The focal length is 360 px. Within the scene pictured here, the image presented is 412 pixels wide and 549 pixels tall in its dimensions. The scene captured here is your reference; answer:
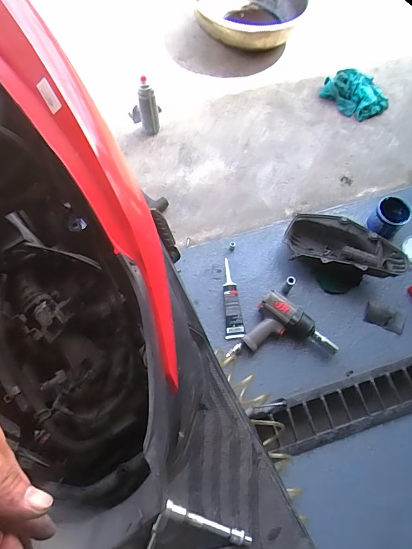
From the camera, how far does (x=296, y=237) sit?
112.7 cm

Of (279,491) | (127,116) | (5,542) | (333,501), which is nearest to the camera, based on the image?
(5,542)

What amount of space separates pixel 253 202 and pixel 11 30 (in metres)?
0.900

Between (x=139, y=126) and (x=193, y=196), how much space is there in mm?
383

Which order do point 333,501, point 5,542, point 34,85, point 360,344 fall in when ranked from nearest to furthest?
point 5,542, point 34,85, point 333,501, point 360,344

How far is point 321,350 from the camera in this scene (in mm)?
1019

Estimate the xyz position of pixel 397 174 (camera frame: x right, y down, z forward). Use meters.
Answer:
(0.690, -0.358, 1.286)

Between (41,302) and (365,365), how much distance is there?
0.855 metres

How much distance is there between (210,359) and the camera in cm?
66.9

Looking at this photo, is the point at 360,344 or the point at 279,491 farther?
the point at 360,344

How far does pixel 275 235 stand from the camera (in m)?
1.151

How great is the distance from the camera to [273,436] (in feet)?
3.053

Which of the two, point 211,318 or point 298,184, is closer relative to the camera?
point 211,318

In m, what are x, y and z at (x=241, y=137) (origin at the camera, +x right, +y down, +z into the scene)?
(0.131, -0.500, 1.306)

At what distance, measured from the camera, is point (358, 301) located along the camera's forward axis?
3.521 feet

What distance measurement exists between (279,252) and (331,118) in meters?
0.615

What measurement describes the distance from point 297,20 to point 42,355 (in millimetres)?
1460

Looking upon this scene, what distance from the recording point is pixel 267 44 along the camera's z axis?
1411mm

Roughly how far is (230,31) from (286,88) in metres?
0.300

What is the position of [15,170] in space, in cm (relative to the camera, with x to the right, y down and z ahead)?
(-21.3, -11.7, 40.0)

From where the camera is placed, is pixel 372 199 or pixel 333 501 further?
pixel 372 199

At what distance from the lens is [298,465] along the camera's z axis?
35.64 inches

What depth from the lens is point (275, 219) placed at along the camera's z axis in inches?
46.52
